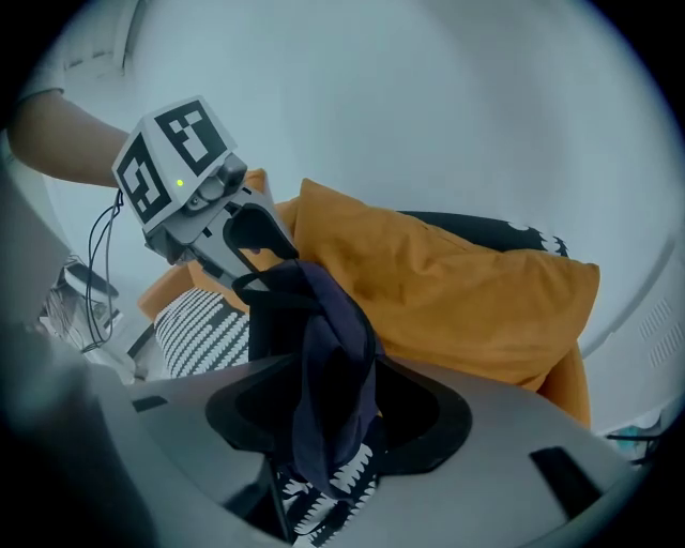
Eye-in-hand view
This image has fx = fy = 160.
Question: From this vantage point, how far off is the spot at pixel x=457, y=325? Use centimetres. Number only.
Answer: 16.5

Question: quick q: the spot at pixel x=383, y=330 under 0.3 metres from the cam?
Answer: yes

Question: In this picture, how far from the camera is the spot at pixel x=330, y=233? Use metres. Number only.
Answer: 0.220

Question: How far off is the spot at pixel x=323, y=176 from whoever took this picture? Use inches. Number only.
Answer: 14.5

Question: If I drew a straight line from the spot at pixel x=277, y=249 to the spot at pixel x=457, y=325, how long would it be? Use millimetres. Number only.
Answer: 233

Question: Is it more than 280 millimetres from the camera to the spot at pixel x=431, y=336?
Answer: no

